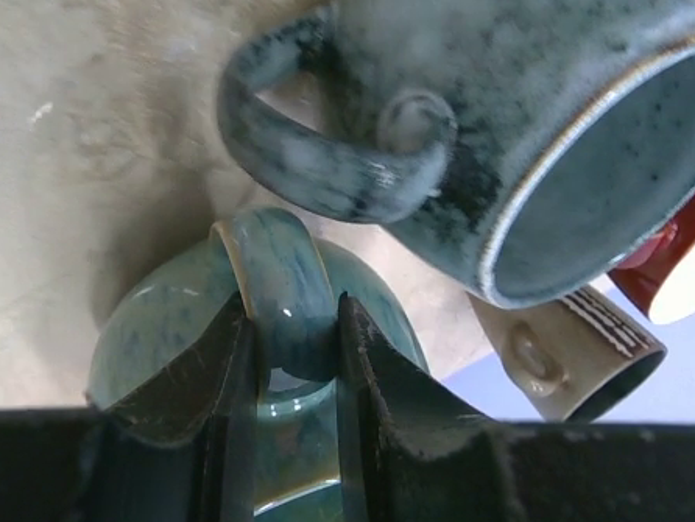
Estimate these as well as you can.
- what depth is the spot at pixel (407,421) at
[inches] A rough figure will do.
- That's 3 in.
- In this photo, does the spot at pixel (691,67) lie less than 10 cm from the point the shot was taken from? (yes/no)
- no
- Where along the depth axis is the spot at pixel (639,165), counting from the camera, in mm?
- Looks like 178 mm.
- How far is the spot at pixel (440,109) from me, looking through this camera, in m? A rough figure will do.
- 0.13 m from the camera.
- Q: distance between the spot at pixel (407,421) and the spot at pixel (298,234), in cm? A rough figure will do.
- It comes to 7 cm.
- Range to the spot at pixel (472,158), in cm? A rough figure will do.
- The depth is 13 cm.
